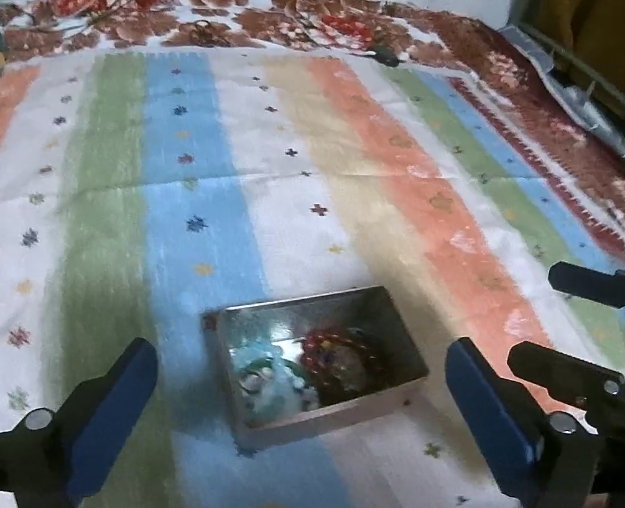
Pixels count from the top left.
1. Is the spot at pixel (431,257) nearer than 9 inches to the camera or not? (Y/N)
N
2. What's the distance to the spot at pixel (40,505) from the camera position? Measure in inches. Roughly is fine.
The spot at pixel (40,505) has a depth from the camera of 2 inches.
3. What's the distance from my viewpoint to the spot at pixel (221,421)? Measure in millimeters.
Seen from the camera, the spot at pixel (221,421) lies at a depth of 270 millimeters.
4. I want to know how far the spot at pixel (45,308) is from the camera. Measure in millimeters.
In this image, the depth of the spot at pixel (45,308) is roughly 281 millimeters.
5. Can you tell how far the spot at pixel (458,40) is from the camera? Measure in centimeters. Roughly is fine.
The spot at pixel (458,40) sits 97 centimeters from the camera.
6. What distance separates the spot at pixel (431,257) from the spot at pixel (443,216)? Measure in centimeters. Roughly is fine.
The spot at pixel (431,257) and the spot at pixel (443,216) are 9 centimeters apart.
